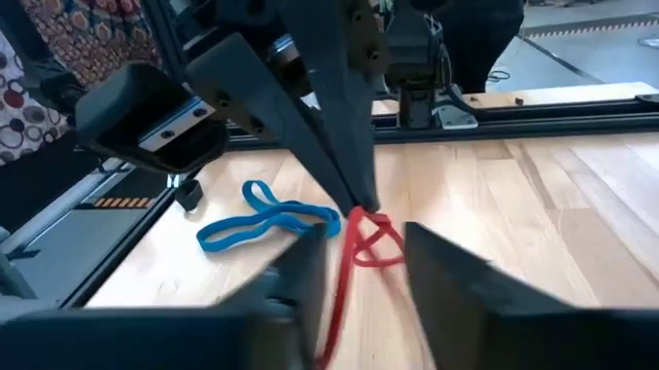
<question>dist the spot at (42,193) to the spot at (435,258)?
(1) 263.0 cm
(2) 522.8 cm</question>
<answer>(1) 263.0 cm</answer>
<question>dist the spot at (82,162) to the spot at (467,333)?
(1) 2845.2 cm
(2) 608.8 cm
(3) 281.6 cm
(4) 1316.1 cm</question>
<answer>(3) 281.6 cm</answer>
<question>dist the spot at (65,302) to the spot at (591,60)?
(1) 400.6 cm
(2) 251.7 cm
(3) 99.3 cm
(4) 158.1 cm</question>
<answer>(1) 400.6 cm</answer>
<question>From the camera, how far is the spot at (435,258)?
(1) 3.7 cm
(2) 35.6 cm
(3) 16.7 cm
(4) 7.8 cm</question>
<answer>(4) 7.8 cm</answer>
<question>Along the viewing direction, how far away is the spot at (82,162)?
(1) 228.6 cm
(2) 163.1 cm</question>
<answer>(1) 228.6 cm</answer>
